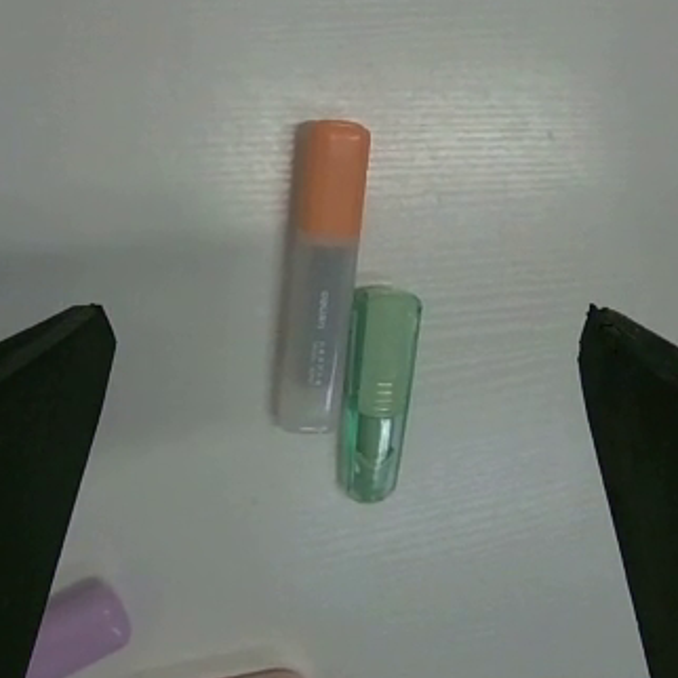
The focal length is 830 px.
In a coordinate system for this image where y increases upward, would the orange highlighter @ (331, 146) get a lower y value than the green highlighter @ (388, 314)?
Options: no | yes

no

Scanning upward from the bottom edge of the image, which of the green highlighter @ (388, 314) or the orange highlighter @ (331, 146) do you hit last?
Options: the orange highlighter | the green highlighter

the orange highlighter

